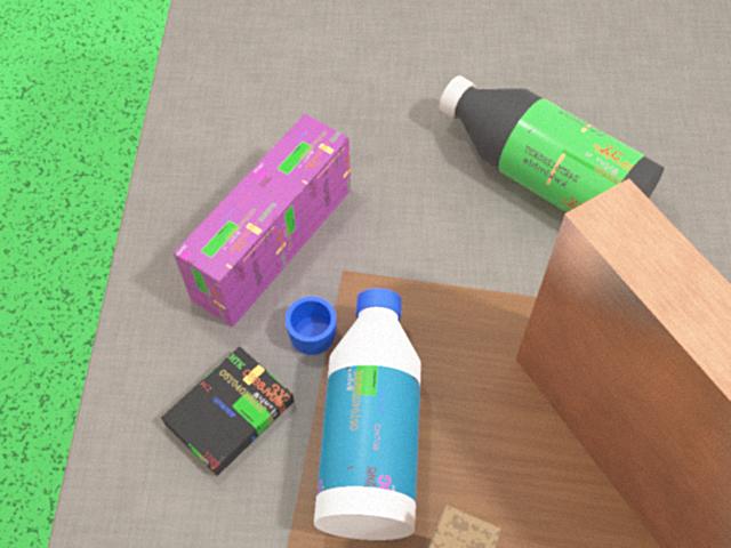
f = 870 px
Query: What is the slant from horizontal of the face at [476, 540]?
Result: 0 deg.
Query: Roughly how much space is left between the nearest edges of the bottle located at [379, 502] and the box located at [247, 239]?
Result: 6.7 cm.
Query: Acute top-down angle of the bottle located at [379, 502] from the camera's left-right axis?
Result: 86 deg.
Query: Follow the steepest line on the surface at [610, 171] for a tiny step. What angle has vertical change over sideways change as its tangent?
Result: 20 deg.
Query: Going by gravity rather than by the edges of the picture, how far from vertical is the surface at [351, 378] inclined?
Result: 63 deg.
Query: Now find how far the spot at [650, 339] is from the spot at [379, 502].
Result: 17.3 cm.
